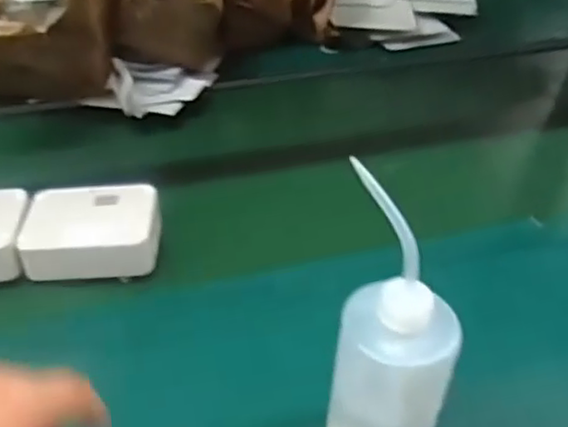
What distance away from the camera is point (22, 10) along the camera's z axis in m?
0.812

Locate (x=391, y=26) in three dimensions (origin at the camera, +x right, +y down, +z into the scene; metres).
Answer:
(0.172, -0.301, 1.070)

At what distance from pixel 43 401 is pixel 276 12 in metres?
0.838

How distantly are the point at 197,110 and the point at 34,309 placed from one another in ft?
1.313

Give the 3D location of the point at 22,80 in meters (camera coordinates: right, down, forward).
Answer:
(-0.368, -0.188, 0.921)

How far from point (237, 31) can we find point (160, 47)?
15.1 cm

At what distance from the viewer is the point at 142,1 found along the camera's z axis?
0.890 m

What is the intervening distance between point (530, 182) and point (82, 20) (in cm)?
59.1

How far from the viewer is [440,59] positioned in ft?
3.611

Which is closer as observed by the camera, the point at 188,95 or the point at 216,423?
the point at 216,423

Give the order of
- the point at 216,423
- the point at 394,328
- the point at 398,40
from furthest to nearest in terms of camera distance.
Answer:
the point at 398,40, the point at 216,423, the point at 394,328

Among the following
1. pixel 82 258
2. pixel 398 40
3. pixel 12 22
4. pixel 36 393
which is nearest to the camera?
pixel 36 393

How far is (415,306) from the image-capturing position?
0.417m

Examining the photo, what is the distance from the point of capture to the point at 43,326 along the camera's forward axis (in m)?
0.573

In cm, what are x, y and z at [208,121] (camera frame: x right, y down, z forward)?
(-11.8, -14.2, 102.0)

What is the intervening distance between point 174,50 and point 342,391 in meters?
0.626

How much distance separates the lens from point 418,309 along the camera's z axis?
41.7cm

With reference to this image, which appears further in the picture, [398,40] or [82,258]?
[398,40]

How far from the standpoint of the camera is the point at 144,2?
89.2 centimetres

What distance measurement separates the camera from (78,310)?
1.953 feet

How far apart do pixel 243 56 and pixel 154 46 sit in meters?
0.173

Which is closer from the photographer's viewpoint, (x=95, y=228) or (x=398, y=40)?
(x=95, y=228)

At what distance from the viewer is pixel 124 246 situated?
0.628 meters
